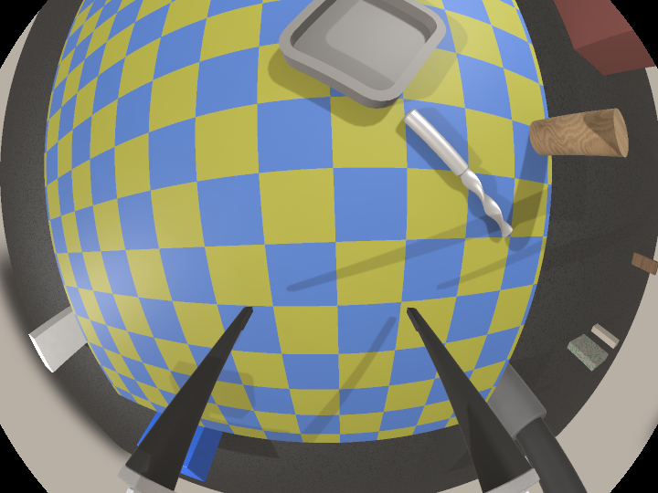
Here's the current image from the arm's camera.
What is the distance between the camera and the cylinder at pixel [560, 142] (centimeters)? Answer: 9.3
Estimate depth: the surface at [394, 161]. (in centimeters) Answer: 13.3
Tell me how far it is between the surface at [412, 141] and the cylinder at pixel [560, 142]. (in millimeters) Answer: 116
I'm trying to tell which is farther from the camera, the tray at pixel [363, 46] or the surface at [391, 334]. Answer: surface at [391, 334]
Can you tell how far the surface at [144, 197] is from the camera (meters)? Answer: 0.139
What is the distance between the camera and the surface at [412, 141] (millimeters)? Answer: 129
